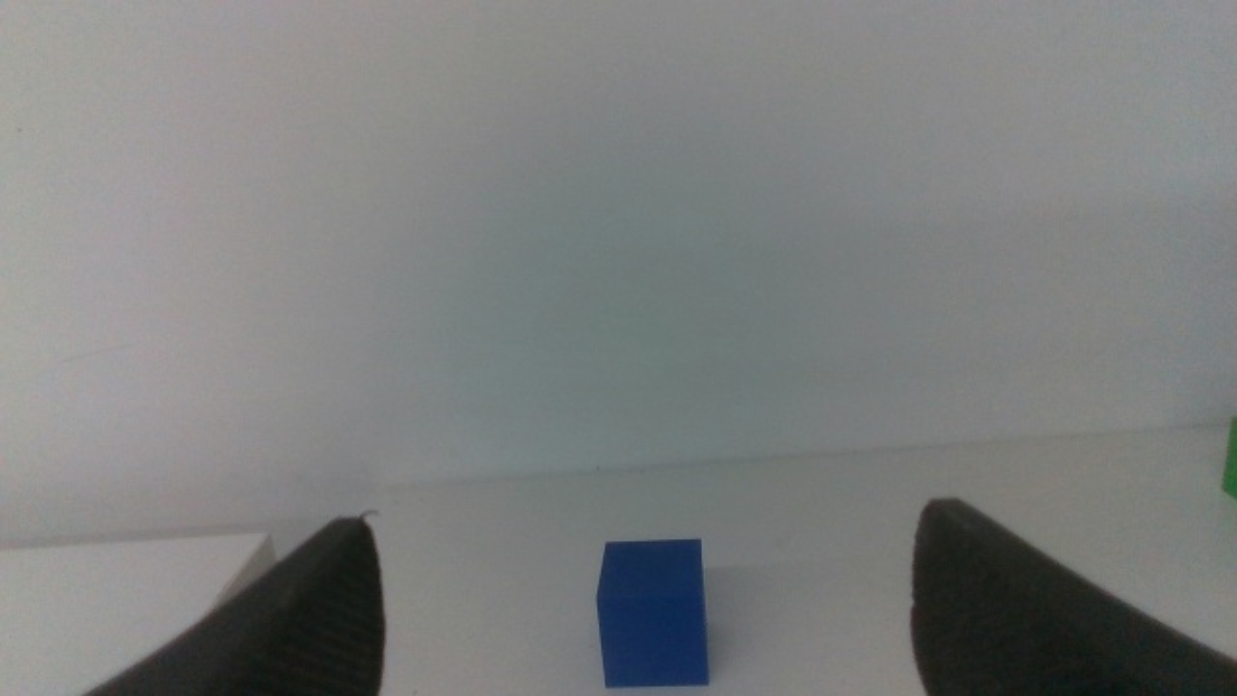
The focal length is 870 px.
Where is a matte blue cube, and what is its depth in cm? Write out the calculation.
Position in the image: (652, 613)
Edges: (598, 615), (704, 612)
Size in the image = sqrt((704 - 598)**2 + (615 - 612)**2) = 106 px
Physical size ~ 5.0 cm
Depth = focal length * physical size / size in the image = 870 * 5.0 / 106 = 41.0 cm
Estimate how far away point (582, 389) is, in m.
0.641
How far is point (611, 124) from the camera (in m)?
0.583
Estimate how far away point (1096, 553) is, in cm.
50.8
